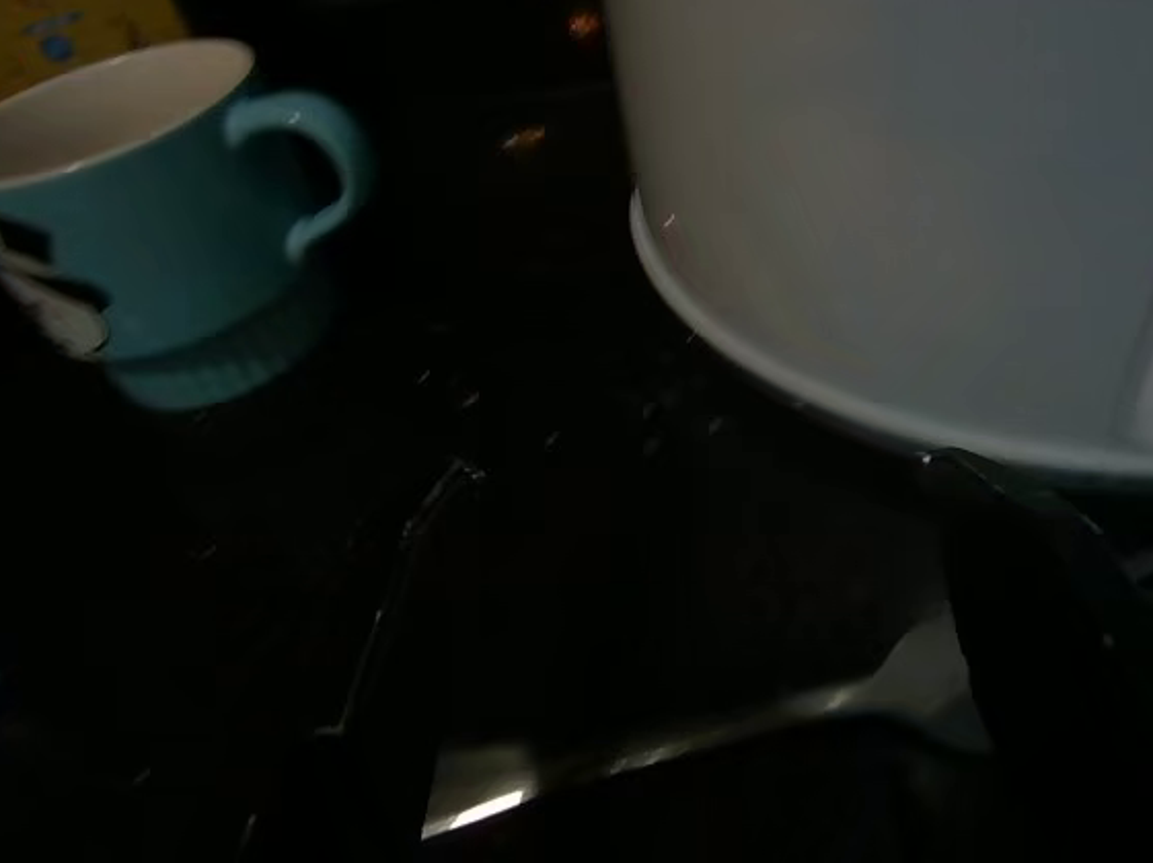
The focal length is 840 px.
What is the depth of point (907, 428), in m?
0.174
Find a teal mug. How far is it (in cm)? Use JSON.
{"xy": [151, 188], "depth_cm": 19.4}
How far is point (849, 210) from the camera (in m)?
0.148
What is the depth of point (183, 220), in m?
0.201
